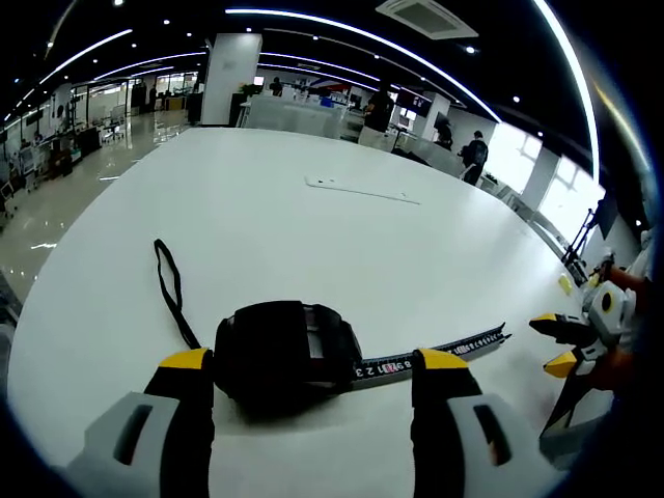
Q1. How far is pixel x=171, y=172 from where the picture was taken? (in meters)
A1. 0.36 m

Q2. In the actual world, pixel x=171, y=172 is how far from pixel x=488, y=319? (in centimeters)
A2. 64 cm

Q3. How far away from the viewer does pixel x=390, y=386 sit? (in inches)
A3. 6 in

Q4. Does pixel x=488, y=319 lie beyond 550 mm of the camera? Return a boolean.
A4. false

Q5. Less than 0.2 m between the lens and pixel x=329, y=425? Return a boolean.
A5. true

